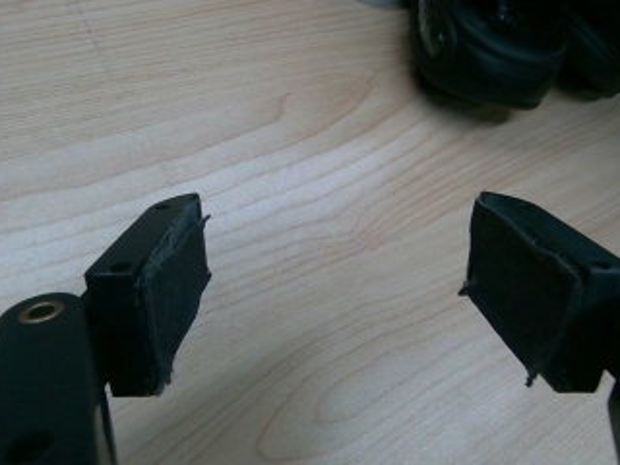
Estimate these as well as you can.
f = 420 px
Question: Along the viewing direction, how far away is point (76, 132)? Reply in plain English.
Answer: The camera depth at point (76, 132) is 16.2 cm.

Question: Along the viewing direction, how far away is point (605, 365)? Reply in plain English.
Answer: The camera depth at point (605, 365) is 7.5 cm.

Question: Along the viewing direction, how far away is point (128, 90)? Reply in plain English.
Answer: The camera depth at point (128, 90) is 17.7 cm.

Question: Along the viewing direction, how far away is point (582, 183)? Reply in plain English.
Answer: The camera depth at point (582, 183) is 22.0 cm.

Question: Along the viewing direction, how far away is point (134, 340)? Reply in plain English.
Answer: The camera depth at point (134, 340) is 7.4 cm.

